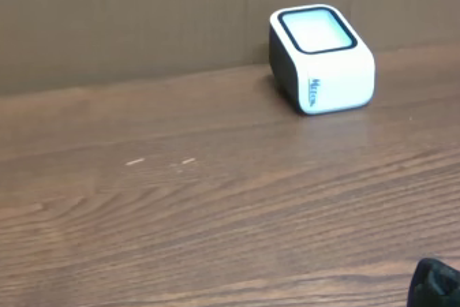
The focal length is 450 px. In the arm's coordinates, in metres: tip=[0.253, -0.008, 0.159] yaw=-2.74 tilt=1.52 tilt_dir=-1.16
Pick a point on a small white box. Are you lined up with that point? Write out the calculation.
Small white box: at (321, 57)
Spot straight below the gripper: below the image
Offset right in the image: about 0.157 m
Offset up in the image: about 0.387 m
Image right, in the arm's axes = (cos(yaw), sin(yaw)) = (cos(-2.74), sin(-2.74)) = (-0.920, -0.391)
Image up, in the arm's axes = (-sin(yaw), cos(yaw)) = (0.391, -0.920)
Move = offset right * image right + offset up * image up = 0.157 * (-0.920, -0.391) + 0.387 * (0.391, -0.920) = (0.007, -0.417) m
Goal = tip + move = (0.253, -0.008) + (0.007, -0.417) = (0.260, -0.425) m
Length of the move = sqrt(0.007^2 + (-0.417)^2) = 0.417 m
Lined up (within 0.02 m)? 0.417 >= 0.02, so no
